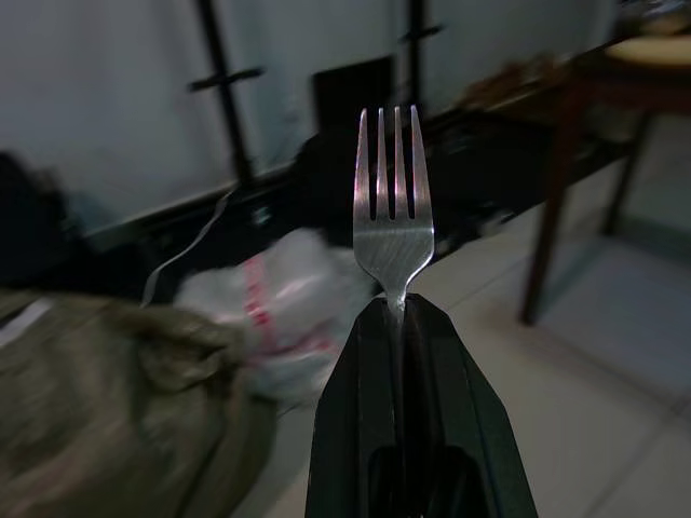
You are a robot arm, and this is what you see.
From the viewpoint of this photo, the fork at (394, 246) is 11.9 cm away.
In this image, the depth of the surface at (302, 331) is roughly 106.4 cm.
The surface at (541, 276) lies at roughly 111.1 cm from the camera.
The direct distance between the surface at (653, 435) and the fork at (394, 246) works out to 108.8 cm.
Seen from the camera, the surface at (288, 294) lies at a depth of 102.2 cm.
